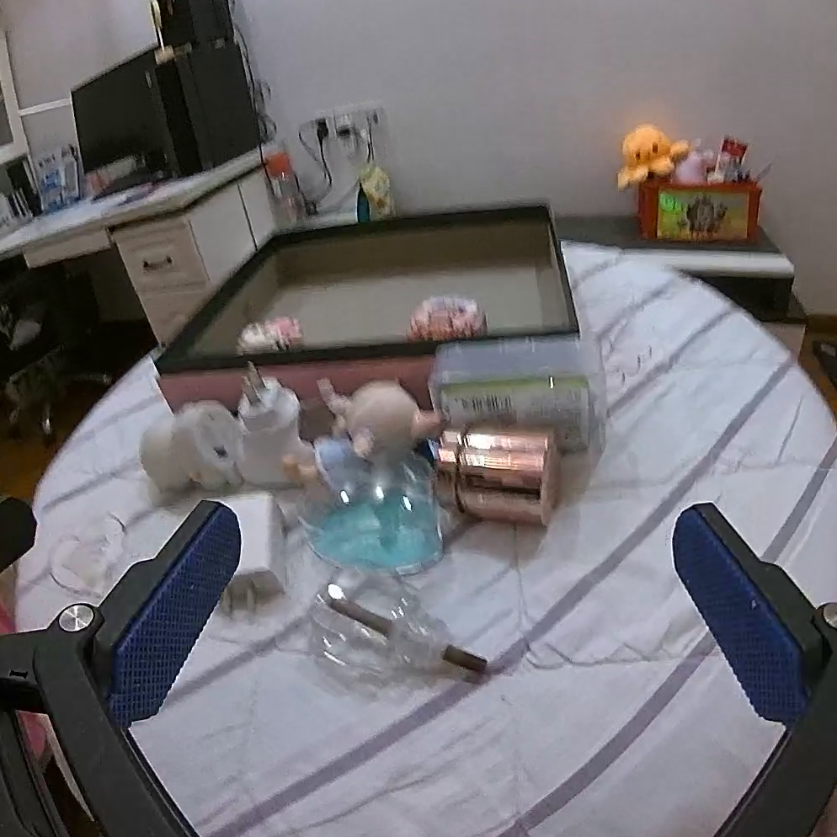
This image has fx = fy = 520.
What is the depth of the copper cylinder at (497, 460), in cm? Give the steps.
Physical span ≈ 4.3 cm
Edge pixels: (492, 519), (501, 426)
Apparent span = sqrt((501 - 492)^2 + (519 - 426)^2) = 93 px
Distance = focal length * physical span / apparent span = 520 * 4.3 / 93 = 24.0 cm
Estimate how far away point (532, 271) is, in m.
0.465
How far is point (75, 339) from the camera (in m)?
1.605
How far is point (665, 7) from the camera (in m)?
1.092
